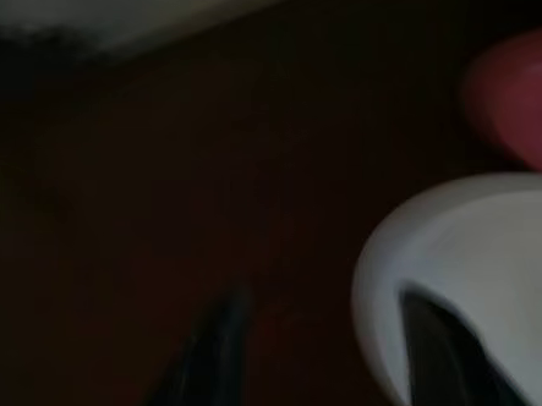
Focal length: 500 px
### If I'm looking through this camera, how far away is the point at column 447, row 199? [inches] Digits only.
12.0

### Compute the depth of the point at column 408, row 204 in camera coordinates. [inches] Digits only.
12.4

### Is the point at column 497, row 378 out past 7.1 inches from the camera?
no

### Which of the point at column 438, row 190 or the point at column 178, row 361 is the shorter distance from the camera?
point at column 178, row 361

